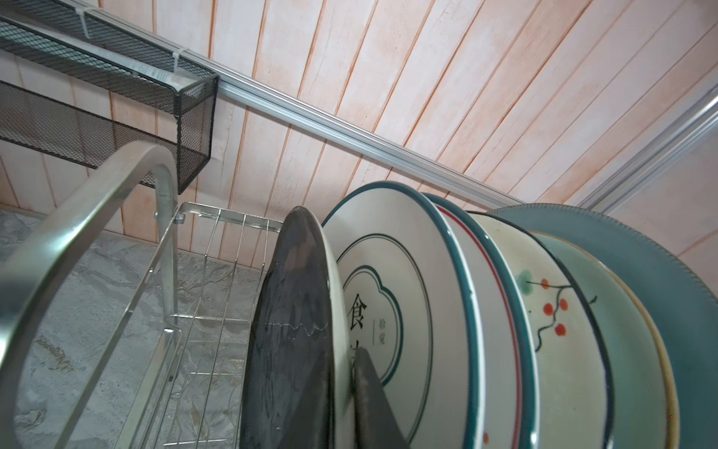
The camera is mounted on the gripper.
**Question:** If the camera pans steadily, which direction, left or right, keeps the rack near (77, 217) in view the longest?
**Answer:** Left

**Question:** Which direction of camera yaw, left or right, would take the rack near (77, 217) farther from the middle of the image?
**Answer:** Right

